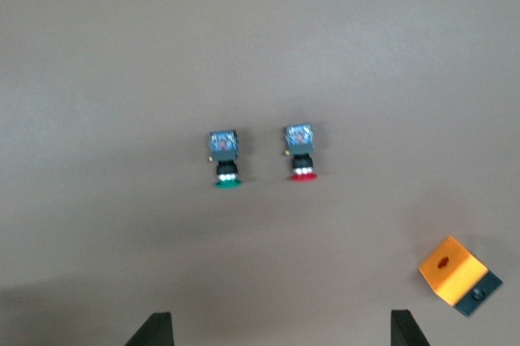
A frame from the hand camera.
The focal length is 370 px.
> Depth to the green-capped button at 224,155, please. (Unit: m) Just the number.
0.501
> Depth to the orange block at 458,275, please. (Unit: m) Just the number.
0.495
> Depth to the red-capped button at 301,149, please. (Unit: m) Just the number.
0.501
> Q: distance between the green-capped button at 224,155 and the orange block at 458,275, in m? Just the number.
0.352
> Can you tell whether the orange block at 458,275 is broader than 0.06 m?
Yes
